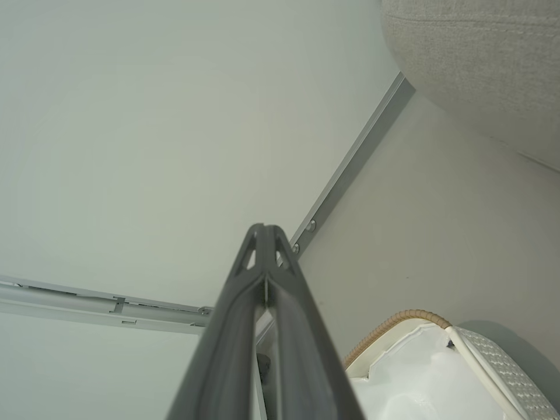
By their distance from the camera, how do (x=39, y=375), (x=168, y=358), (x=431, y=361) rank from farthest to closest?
(x=168, y=358) → (x=39, y=375) → (x=431, y=361)

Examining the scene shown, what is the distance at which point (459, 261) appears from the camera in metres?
0.502

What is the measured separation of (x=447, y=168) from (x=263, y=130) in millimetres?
376

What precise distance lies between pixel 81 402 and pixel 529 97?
0.838 metres

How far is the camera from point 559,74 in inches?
6.82

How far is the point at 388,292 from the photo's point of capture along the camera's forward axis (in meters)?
0.605

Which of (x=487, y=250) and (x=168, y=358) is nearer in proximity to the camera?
(x=487, y=250)

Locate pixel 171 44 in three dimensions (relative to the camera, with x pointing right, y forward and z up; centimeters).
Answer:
(-20.0, 50.6, 30.6)

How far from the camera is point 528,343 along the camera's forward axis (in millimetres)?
392

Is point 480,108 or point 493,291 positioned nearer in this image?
point 480,108

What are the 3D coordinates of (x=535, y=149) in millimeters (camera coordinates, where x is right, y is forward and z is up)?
(241, 281, 57)

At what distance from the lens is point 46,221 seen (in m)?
0.626

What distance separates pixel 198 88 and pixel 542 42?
1.717ft

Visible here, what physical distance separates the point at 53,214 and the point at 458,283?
2.762ft

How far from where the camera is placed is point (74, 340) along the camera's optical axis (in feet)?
2.090

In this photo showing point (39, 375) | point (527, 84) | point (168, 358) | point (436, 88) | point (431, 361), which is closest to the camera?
point (527, 84)

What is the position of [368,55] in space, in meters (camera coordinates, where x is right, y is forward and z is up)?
(0.182, 0.603, 0.321)

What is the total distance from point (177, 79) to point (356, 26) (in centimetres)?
36.6

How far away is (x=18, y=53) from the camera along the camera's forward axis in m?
0.443

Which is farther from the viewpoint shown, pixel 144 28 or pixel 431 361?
pixel 144 28

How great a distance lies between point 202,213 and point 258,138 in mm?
242

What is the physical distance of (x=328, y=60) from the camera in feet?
1.938

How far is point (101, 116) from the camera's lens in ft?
1.766
